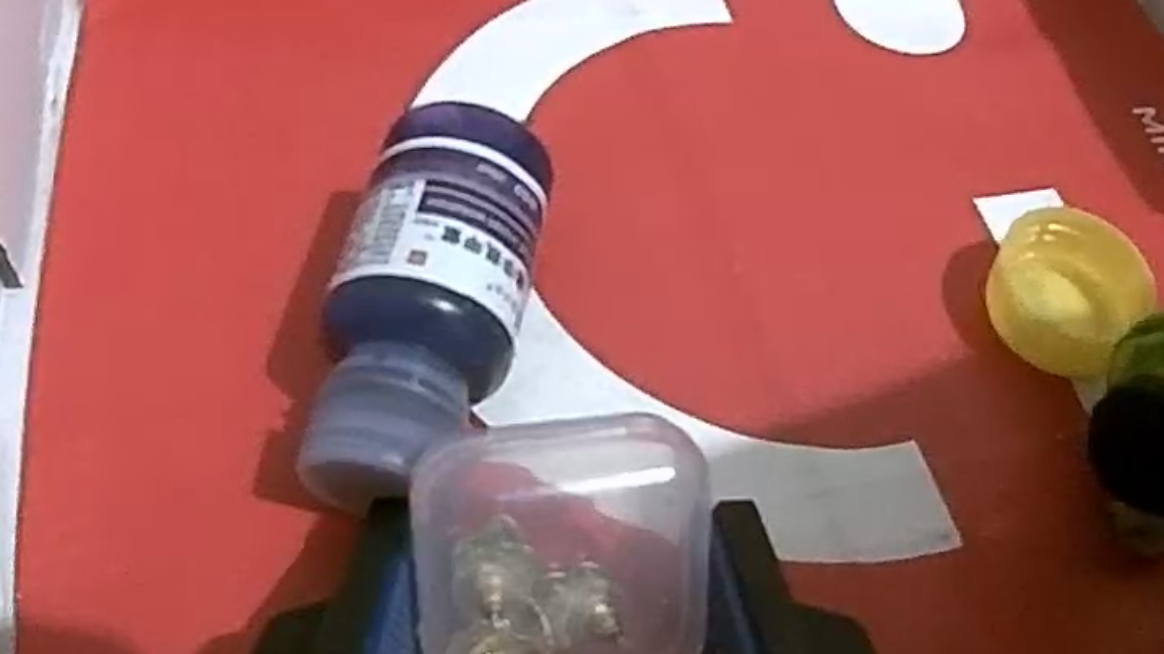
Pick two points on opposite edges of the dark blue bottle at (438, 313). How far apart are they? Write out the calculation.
True size ≈ 2.5 cm
Endpoints: (329, 286), (514, 332)
Size in the image = √((514 − 329)² + (332 − 286)²) = 191 px
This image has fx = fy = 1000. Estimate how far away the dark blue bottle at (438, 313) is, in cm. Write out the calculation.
Depth = focal length × true size / size in the image = 1000 × 2.5 / 191 = 13.1 cm
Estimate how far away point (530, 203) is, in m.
0.141
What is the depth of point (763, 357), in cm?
15.5
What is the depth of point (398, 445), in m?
0.116
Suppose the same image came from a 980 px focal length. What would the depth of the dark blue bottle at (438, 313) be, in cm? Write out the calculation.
Depth = focal length × true size / size in the image = 980 × 2.5 / 191 = 12.8 cm
